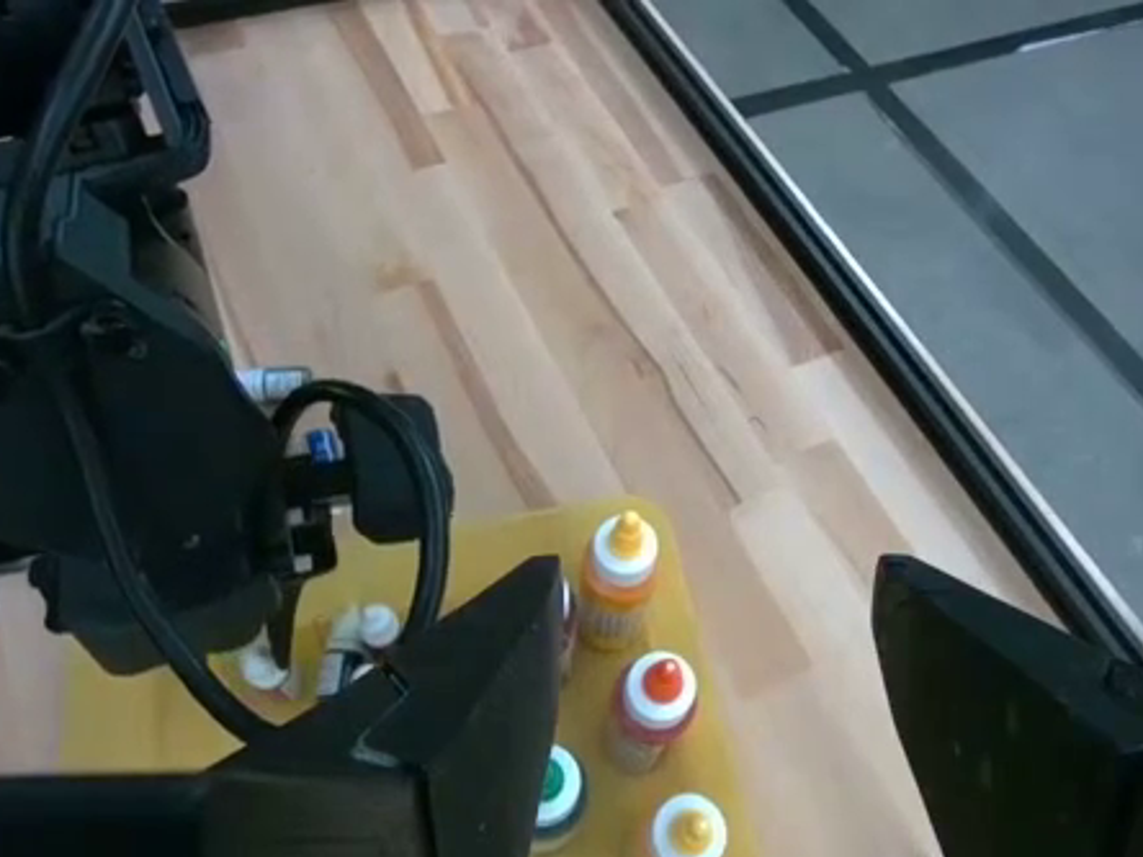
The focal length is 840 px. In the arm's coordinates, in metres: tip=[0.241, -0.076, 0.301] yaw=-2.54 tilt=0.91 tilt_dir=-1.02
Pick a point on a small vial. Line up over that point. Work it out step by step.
Small vial: at (675, 850)
Going straight down, the gripper lands at: (645, 835)
Offset right in the image: about 0.011 m
Offset up in the image: about -0.005 m
Image right, in the arm's axes = (cos(yaw), sin(yaw)) = (cos(-2.54), sin(-2.54)) = (-0.824, -0.566)
Image up, in the arm's axes = (-sin(yaw), cos(yaw)) = (0.566, -0.824)
Move = offset right * image right + offset up * image up = 0.011 * (-0.824, -0.566) + (-0.005) * (0.566, -0.824) = (-0.012, -0.002) m
New position = tip + move = (0.241, -0.076) + (-0.012, -0.002) = (0.229, -0.078) m
Distance to move = sqrt((-0.012)^2 + (-0.002)^2) = 0.012 m
Lined up to begin with (within 0.02 m)? 0.012 < 0.02, so yes
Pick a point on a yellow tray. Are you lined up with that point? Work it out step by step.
Yellow tray: at (137, 729)
Going straight down, the gripper lands at: (645, 835)
Offset right in the image: about -0.230 m
Offset up in the image: about 0.052 m
Image right, in the arm's axes = (cos(yaw), sin(yaw)) = (cos(-2.54), sin(-2.54)) = (-0.824, -0.566)
Image up, in the arm's axes = (-sin(yaw), cos(yaw)) = (0.566, -0.824)
Move = offset right * image right + offset up * image up = -0.230 * (-0.824, -0.566) + 0.052 * (0.566, -0.824) = (0.219, 0.087) m
New position = tip + move = (0.241, -0.076) + (0.219, 0.087) = (0.460, 0.011) m
Distance to move = sqrt(0.219^2 + 0.087^2) = 0.236 m
Lined up (within 0.02 m)? 0.236 >= 0.02, so no
